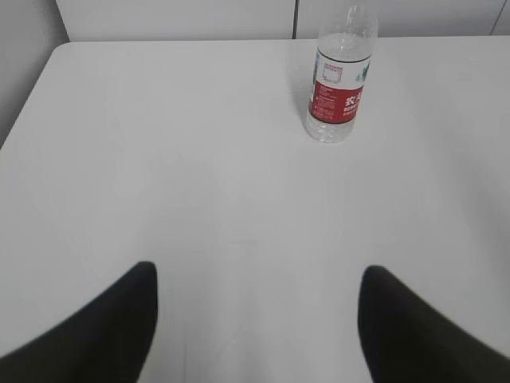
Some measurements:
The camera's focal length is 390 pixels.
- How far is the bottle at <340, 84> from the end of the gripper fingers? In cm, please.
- Around 36.4cm to the bottle at <340, 84>.
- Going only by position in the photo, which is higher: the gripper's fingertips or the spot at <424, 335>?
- The gripper's fingertips are higher in the photo.
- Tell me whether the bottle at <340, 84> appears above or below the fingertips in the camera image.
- In the camera image, the bottle at <340, 84> is above the fingertips.
